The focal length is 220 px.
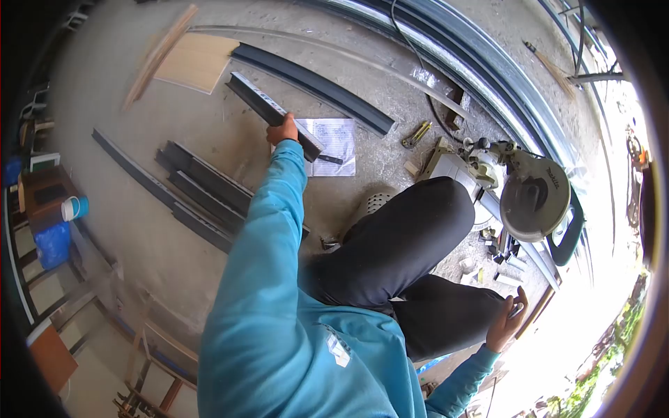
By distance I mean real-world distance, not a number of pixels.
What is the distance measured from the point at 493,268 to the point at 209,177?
1342 mm

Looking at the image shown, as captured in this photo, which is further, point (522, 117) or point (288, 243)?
point (522, 117)

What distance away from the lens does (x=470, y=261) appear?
823mm

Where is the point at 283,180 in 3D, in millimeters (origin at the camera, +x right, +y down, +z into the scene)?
(-85, -64, 393)

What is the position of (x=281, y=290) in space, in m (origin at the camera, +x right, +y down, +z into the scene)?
(-0.053, 0.084, 0.226)

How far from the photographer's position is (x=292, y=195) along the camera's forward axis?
39.1 centimetres

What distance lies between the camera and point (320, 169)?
709mm

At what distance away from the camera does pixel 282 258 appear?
26.7 cm

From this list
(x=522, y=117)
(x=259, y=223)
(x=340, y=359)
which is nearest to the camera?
(x=340, y=359)

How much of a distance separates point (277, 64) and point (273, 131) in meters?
0.303

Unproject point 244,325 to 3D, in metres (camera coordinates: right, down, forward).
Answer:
(-0.078, 0.101, 0.166)

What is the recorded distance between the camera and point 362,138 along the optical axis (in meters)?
0.686

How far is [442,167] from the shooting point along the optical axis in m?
0.645

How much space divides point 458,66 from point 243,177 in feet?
2.889

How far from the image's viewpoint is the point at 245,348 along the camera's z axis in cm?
14.8

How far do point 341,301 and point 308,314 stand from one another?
72mm

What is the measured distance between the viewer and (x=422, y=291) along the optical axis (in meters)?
0.600

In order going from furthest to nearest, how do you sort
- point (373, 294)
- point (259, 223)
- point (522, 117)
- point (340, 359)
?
point (522, 117)
point (373, 294)
point (259, 223)
point (340, 359)

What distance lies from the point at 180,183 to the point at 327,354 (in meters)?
0.775

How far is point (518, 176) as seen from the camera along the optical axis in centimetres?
46.9

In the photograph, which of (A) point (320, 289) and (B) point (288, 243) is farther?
(A) point (320, 289)

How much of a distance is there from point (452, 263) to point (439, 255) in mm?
614

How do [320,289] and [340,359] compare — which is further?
[320,289]
